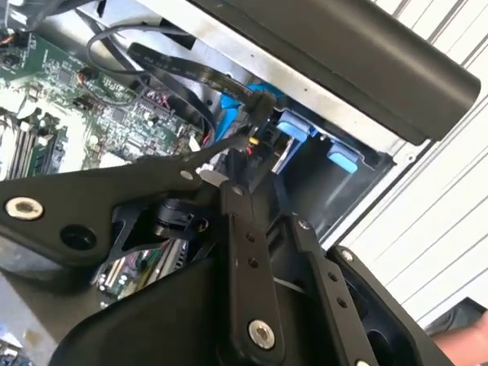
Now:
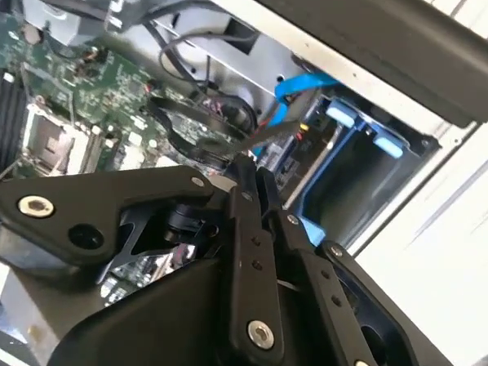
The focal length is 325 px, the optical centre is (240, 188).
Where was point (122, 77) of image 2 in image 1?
[49, 64]
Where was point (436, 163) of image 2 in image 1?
[392, 179]
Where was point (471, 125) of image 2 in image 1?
[425, 143]
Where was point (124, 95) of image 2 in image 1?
[54, 86]
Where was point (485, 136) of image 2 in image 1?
hidden
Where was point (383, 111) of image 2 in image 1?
[336, 127]
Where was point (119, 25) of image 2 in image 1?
[26, 23]
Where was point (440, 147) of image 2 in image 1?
[395, 164]
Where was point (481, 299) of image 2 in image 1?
[426, 275]
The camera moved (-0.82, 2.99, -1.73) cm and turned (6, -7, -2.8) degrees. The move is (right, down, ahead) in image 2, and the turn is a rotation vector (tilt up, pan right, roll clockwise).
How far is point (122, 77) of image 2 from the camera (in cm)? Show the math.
In image 1: (49, 64)
Lens distortion: small
Without the rotation = (49, 64) rotated by (-6, 7, 2.8) degrees = (109, 100)
Shift in y = 100 - 77 = 23 px
Pixels from centre = 100 - 188 = -88 px
Depth = (focal length * move down - pixels from centre * move ahead) / shift = (325 * 2.99 - (-88) * (-1.73)) / 23 = (971.75 - 152.24) / 23 = 819.51 / 23 = 35.6 cm
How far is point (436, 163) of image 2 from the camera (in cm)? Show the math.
In image 1: (392, 179)
Lens distortion: small
Without the rotation = (392, 179) rotated by (-6, 7, 2.8) degrees = (444, 223)
Shift in y = 223 - 163 = 60 px
Pixels from centre = 223 - 188 = 35 px
Depth = (focal length * move down - pixels from centre * move ahead) / shift = (325 * 2.99 - 35 * (-1.73)) / 60 = (971.75 - (-60.55)) / 60 = 1032.3 / 60 = 17.2 cm
